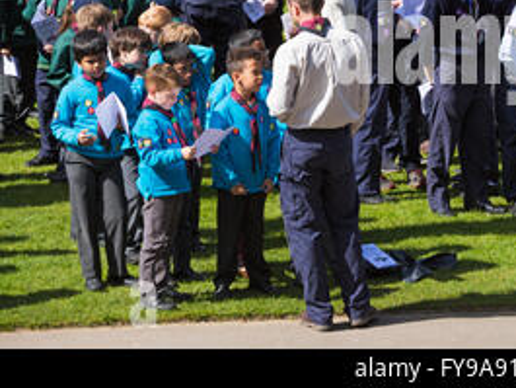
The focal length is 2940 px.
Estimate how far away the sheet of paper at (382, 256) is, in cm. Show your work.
Edge pixels: (361, 245), (396, 268)
Real size ~ 27.0 cm
Size in pixels = sqrt((396 - 361)**2 + (268 - 245)**2) = 42 px
Distance = focal length * real size / size in pixels = 2940 * 27.0 / 42 = 1890.0 cm
